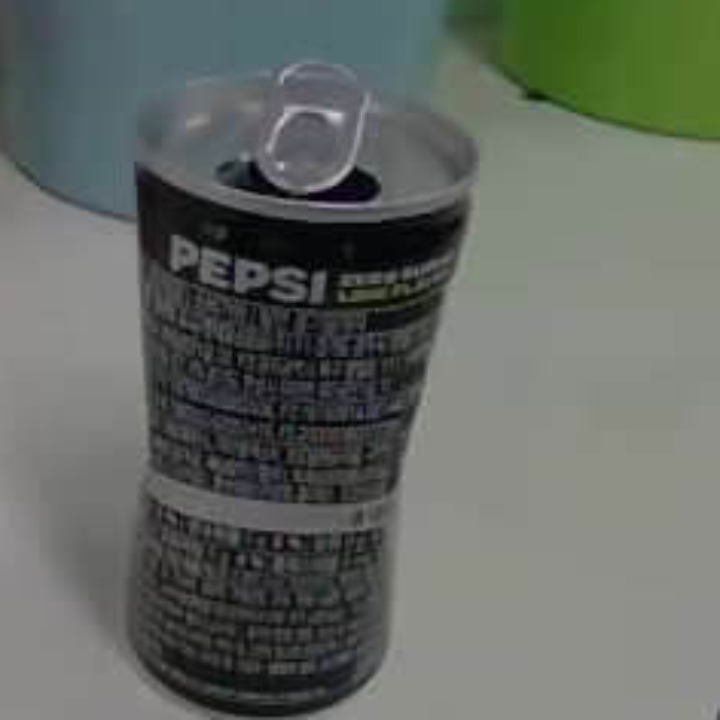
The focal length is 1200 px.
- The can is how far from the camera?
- about 17.4 centimetres
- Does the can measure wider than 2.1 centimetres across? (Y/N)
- Y
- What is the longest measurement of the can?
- about 11.2 centimetres
